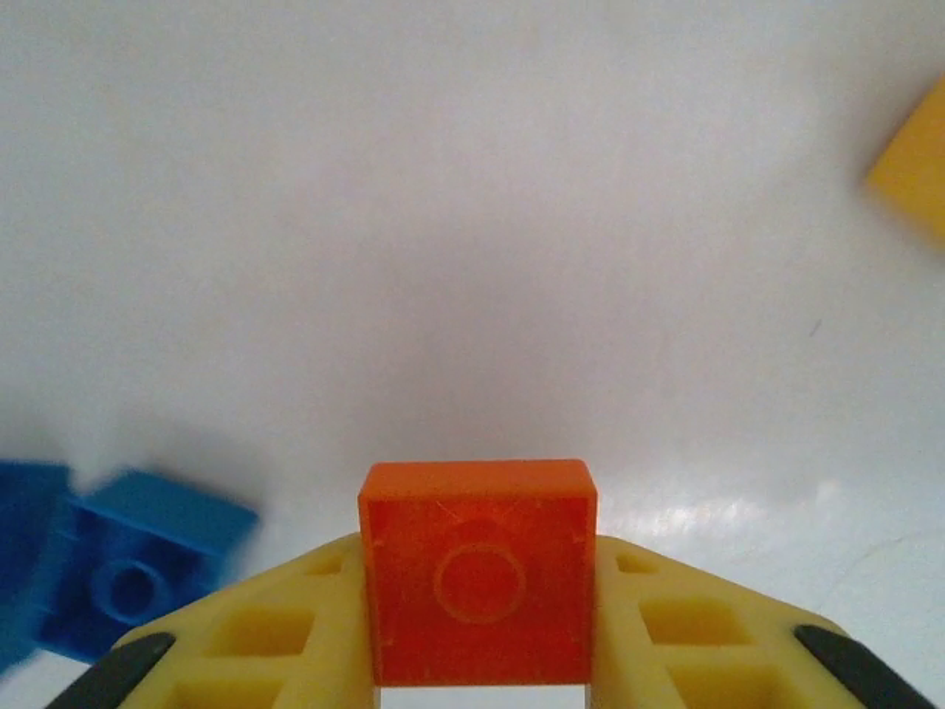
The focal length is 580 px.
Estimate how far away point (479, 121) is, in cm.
12.3
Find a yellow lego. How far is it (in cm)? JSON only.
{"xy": [907, 177], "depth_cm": 11.7}
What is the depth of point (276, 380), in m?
0.129
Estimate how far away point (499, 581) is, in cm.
7.8
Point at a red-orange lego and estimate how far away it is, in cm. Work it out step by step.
Pixel: (480, 547)
Opposite edges: (367, 575), (592, 571)
Size in the image = √((592 - 367)² + (575 - 571)²) = 225 px
Actual size ≈ 3.0 cm
Distance from the camera = focal length · actual size / size in the image = 580 · 3.0 / 225 = 7.7 cm
